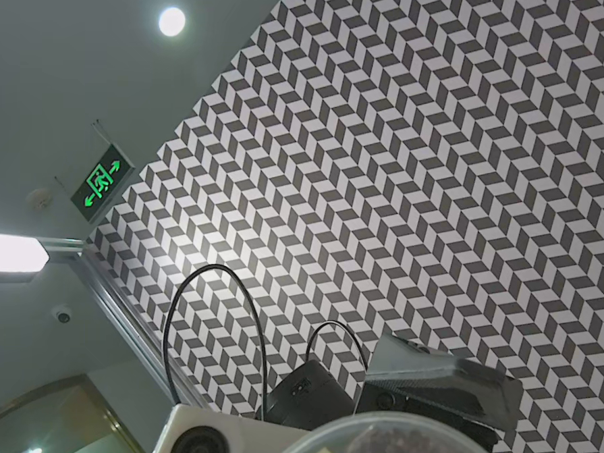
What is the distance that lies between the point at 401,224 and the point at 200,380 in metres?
0.40

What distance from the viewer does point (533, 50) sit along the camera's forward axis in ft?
2.13

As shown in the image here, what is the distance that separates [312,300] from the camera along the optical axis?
28.08 inches

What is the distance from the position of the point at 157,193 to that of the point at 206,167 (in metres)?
0.10

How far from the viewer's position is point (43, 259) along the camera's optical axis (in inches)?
35.04

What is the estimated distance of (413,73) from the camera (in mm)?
703

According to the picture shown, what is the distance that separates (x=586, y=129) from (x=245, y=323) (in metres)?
0.57

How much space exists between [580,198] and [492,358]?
246 mm

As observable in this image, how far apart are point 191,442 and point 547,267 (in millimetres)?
589

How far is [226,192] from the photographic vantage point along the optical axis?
0.78m

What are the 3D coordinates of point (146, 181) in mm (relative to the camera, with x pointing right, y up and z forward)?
(-254, 63, 820)

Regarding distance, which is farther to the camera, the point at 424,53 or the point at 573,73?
the point at 424,53

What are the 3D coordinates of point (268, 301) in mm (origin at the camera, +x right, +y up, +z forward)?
(-48, -118, 737)

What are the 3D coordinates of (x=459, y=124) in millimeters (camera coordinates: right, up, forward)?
(240, 138, 672)

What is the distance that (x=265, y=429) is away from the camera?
0.18m

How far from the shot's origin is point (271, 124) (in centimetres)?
76.5

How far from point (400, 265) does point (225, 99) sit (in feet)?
1.26

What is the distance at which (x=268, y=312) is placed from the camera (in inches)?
28.93

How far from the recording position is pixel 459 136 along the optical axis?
2.199 ft

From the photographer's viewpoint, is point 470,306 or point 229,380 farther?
point 229,380

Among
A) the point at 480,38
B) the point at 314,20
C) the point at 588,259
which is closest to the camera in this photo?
the point at 588,259

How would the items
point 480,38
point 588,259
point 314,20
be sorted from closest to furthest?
1. point 588,259
2. point 480,38
3. point 314,20

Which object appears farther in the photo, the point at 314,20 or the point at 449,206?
the point at 314,20
